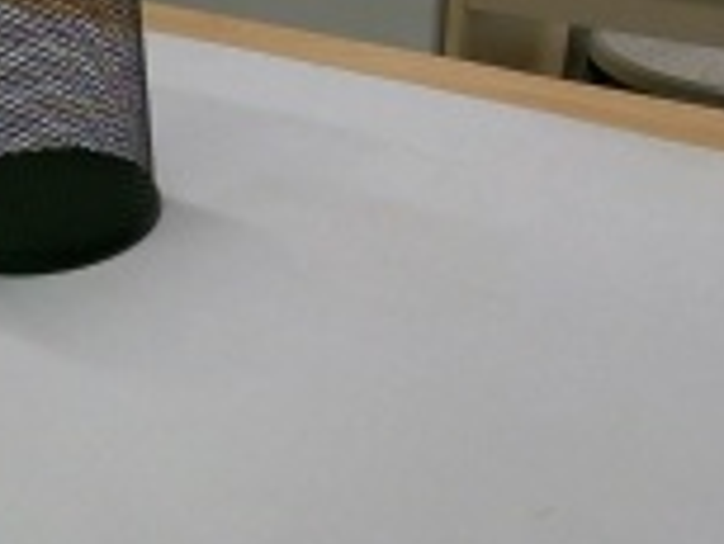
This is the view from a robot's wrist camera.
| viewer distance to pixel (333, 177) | 15.0 in |
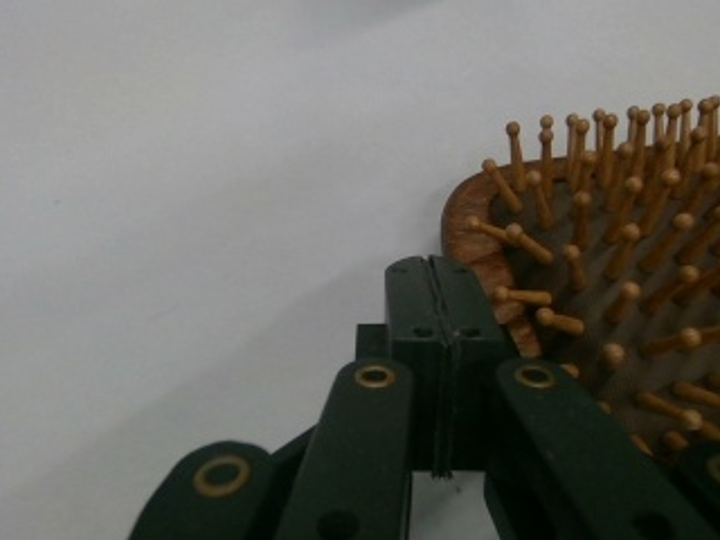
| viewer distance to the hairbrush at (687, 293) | 3.6 in |
